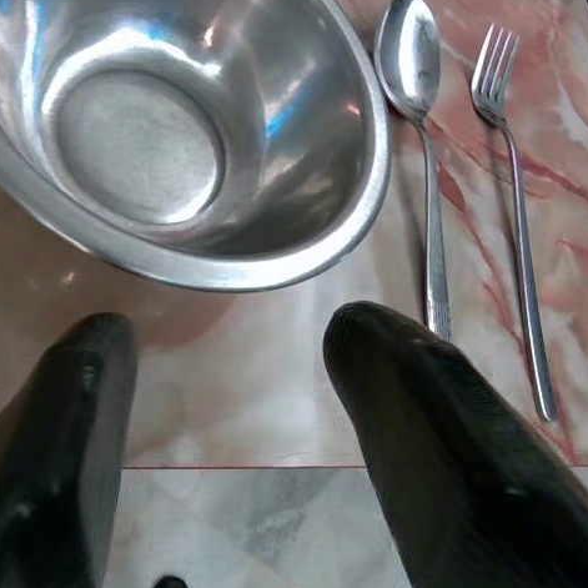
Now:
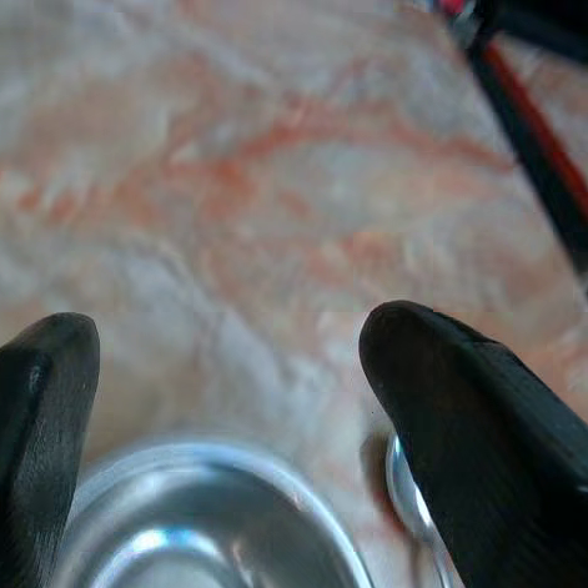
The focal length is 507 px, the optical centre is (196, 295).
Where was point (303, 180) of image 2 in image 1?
out of view
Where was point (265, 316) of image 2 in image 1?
out of view
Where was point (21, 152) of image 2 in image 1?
out of view
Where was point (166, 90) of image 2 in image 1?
out of view
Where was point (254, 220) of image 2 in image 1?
out of view
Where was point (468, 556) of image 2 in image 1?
on the gripper
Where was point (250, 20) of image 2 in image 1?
out of view
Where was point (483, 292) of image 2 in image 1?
out of view
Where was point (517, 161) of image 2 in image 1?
out of view
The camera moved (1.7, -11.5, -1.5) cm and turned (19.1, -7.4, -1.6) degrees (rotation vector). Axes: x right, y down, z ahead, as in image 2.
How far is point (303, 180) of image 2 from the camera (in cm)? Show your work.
In image 1: out of view, so can't triangulate
Estimated depth ≈ 37.9 cm
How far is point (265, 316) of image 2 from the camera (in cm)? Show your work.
In image 1: out of view, so can't triangulate
Estimated depth ≈ 29.0 cm
